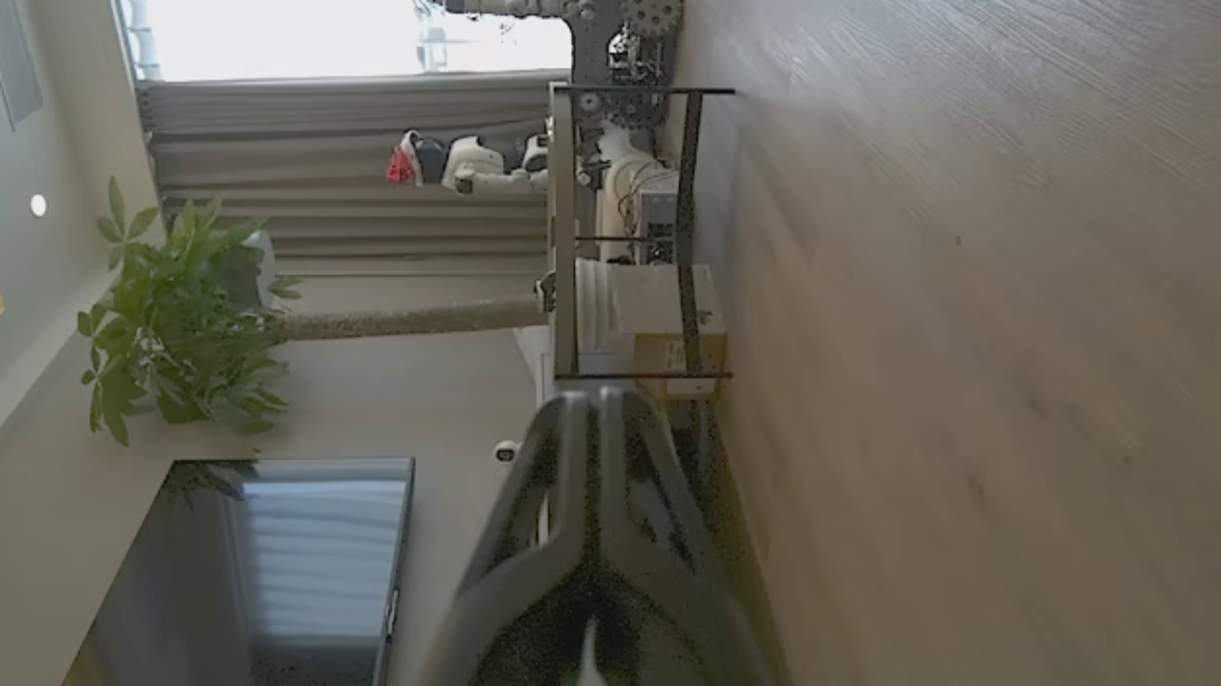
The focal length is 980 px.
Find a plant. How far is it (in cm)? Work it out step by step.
Location: (180, 326)
Opposite edges: (178, 422), (190, 202)
Span in pixels = √((190 - 178)² + (422 - 202)²) = 220 px
Real span ≈ 91.9 cm
Depth = focal length · real span / span in pixels = 980 · 91.9 / 220 = 409.4 cm
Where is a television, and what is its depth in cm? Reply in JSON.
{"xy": [238, 657], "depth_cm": 262.7}
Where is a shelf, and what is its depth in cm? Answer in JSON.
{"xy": [638, 230], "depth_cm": 316.3}
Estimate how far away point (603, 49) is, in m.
3.614
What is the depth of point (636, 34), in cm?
346.2
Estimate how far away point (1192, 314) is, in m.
0.769
